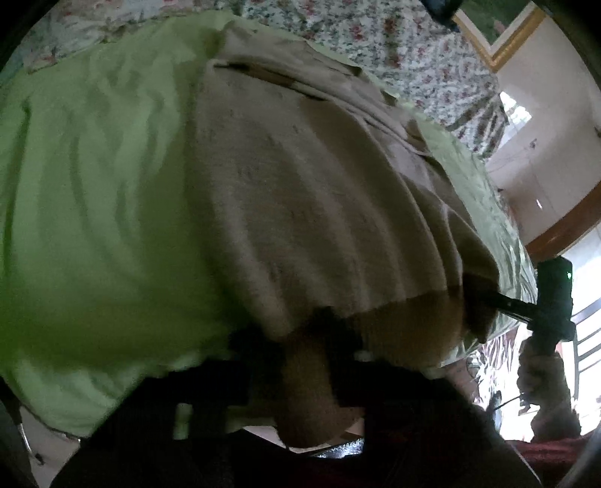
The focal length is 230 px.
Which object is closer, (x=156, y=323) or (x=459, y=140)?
(x=156, y=323)

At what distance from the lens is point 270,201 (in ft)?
0.486

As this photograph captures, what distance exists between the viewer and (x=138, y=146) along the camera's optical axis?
0.135 metres

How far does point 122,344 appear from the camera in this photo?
0.086 meters

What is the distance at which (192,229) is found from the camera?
0.129 m

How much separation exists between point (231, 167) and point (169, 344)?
0.119m

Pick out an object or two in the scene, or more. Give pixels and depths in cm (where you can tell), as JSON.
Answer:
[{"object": "brown hem", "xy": [304, 375]}, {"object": "green sheet", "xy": [94, 169]}, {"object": "floral quilt", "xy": [394, 45]}, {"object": "beige knitted sweater", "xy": [311, 187], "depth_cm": 16.3}]

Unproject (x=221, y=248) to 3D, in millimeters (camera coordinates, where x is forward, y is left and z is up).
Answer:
(124, 41, 3)

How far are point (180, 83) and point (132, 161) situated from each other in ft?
0.453

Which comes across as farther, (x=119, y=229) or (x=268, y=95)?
(x=268, y=95)

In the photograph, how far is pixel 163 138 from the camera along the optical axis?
148mm

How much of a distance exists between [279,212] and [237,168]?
46 millimetres

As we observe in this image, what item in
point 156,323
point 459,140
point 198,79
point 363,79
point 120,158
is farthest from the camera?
point 459,140

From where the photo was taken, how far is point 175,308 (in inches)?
4.30

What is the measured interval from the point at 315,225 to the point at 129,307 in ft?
0.395

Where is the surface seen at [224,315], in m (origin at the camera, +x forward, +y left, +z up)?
(0.114, 0.037, -0.033)

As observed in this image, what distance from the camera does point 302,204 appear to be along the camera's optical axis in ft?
0.504

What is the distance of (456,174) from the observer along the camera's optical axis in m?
0.487
